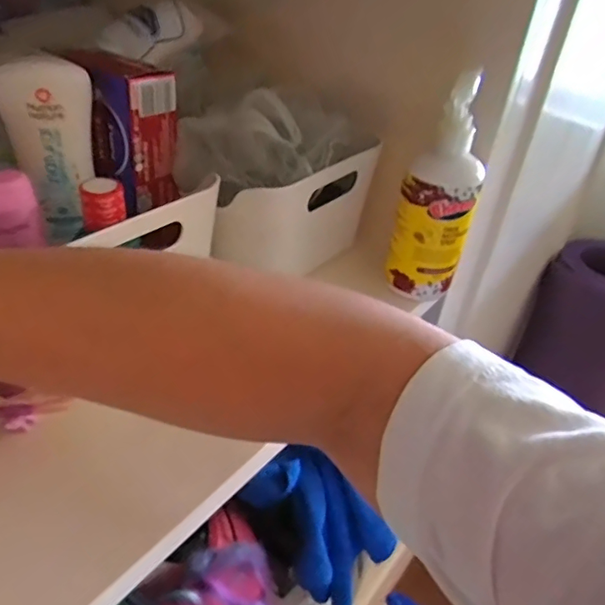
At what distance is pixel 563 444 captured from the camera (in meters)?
0.202

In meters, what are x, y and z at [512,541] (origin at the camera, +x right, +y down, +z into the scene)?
(0.076, 0.086, 0.197)

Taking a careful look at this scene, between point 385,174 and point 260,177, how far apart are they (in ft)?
0.499

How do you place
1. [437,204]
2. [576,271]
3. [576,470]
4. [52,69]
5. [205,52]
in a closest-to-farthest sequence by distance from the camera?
[576,470], [52,69], [437,204], [205,52], [576,271]

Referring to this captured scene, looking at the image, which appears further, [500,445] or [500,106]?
[500,106]

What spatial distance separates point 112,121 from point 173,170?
0.183ft

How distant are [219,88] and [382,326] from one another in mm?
361

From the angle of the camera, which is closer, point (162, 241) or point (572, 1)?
point (162, 241)

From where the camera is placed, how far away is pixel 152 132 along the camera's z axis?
1.252 feet

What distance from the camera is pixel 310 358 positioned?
22.1 cm

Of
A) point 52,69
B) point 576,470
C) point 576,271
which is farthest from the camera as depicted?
point 576,271

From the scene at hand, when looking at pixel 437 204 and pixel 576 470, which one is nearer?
pixel 576 470

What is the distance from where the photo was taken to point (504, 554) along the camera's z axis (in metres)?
0.198

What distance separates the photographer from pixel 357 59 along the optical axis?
2.076ft

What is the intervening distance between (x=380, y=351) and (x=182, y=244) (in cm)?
19.6

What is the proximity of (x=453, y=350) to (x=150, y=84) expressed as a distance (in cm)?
26.5

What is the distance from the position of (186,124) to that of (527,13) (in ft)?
0.843

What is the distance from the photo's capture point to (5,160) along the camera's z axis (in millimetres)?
377

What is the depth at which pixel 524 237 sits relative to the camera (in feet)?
3.353

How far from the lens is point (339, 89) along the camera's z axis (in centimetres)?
65.4

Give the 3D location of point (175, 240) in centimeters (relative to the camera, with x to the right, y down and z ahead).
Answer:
(-8.6, -4.2, 37.1)

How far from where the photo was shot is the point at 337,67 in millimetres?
662

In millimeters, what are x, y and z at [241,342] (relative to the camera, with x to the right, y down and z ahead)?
(-24, 16, 215)
